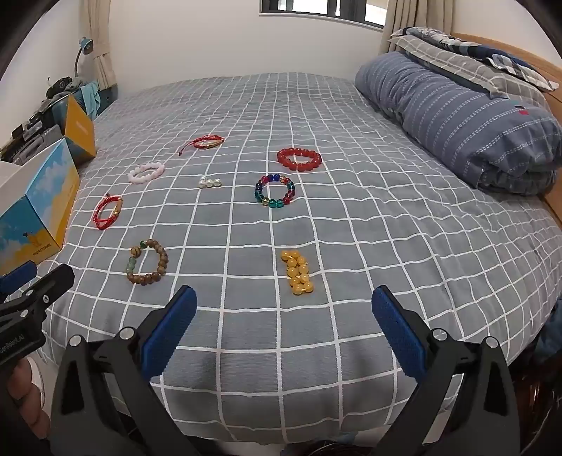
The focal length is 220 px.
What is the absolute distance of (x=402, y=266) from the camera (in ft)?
0.706

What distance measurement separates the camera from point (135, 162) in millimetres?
366

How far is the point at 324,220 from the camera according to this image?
0.846 ft

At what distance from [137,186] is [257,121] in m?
0.376

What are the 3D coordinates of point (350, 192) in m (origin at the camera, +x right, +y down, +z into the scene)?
(0.092, -0.052, 0.301)

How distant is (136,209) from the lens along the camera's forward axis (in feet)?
0.843

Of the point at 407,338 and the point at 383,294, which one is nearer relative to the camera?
the point at 407,338

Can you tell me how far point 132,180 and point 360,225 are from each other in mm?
377

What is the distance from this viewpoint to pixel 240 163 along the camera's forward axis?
345 mm

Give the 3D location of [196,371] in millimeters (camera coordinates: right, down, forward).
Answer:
(-71, 113, 132)

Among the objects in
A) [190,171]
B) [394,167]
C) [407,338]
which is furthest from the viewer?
[394,167]

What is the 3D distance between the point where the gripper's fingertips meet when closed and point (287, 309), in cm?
6.1

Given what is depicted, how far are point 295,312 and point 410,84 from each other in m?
0.710

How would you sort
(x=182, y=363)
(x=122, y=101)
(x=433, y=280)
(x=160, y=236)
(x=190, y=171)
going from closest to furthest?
(x=182, y=363), (x=433, y=280), (x=160, y=236), (x=190, y=171), (x=122, y=101)

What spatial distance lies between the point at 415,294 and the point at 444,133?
39.7 cm

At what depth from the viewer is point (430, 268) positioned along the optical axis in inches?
8.24

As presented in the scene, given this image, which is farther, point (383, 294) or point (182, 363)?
point (182, 363)

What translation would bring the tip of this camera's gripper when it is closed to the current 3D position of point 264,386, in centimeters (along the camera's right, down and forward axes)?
(-1.8, 8.3, 0.2)

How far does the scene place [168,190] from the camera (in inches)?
11.25

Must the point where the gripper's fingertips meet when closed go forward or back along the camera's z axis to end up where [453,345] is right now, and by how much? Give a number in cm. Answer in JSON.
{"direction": "back", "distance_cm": 7.5}

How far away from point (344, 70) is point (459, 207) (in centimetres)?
106.9

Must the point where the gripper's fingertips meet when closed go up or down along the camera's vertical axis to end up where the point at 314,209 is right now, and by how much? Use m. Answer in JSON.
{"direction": "up", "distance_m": 0.060}

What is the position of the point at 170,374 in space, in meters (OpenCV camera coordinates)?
(-0.093, 0.118, 0.126)

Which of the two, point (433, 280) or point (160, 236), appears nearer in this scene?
point (433, 280)

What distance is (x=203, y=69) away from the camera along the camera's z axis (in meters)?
0.913

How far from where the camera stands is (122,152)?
0.414 m

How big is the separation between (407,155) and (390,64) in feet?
1.680
